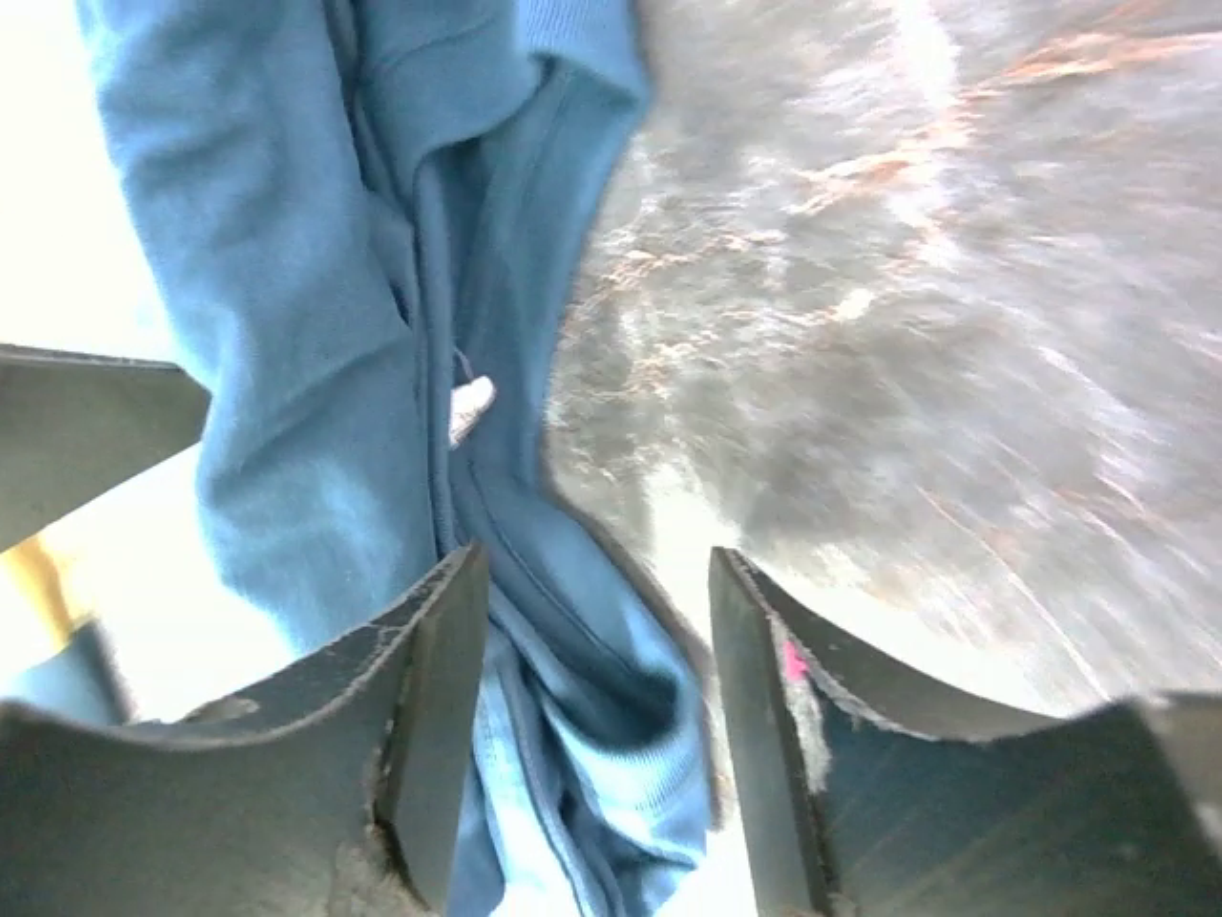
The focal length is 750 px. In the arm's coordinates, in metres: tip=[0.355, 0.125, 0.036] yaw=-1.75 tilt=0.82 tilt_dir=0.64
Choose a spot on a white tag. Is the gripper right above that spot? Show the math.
White tag: at (468, 400)
Where the gripper would land: (666, 523)
Gap right in the picture ≈ -0.043 m
Gap up in the picture ≈ 0.026 m
Picture right, in the arm's axes = (cos(yaw), sin(yaw)) = (cos(-1.75), sin(-1.75)) = (-0.178, -0.984)
Picture up, in the arm's axes = (-sin(yaw), cos(yaw)) = (0.984, -0.178)
Move = gap right × picture right + gap up × picture up = -0.043 × (-0.178, -0.984) + 0.026 × (0.984, -0.178) = (0.033, 0.038) m
Target = tip + move = (0.355, 0.125) + (0.033, 0.038) = (0.388, 0.163) m
Length of the move = √(0.033² + 0.038²) = 0.050 m
Lined up (within 0.02 m)? 0.050 ≥ 0.02, so no
